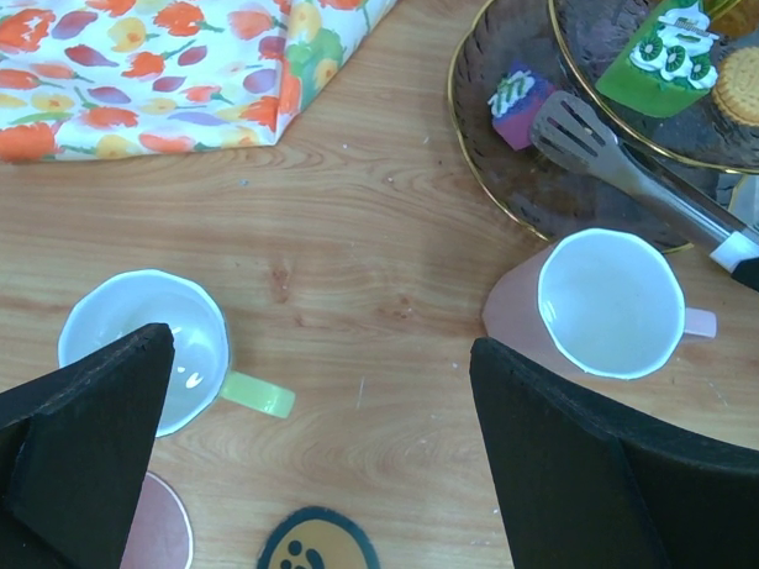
Does the green cake @ 660,75 appear on the left or right relative to the tool tip?
Right
How far does the green cake @ 660,75 lie from the point of view of this shot? Answer in meters.
0.274 meters
